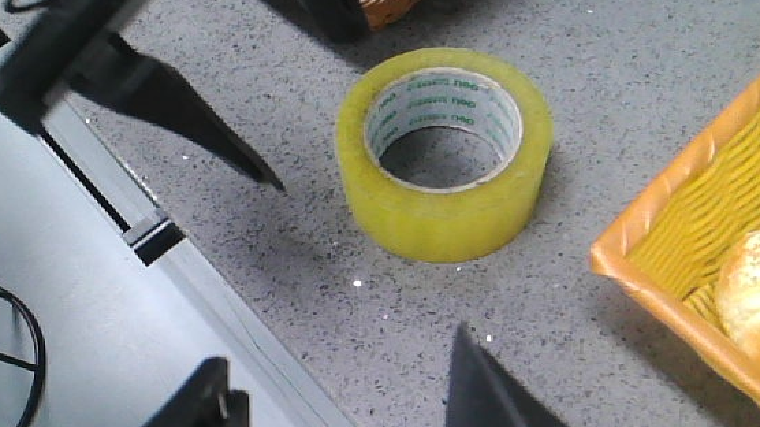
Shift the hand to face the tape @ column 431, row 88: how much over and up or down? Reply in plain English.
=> Adjust 0.051 m right and 0.006 m up.
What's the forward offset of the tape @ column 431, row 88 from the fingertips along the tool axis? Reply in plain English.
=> 0.281 m forward.
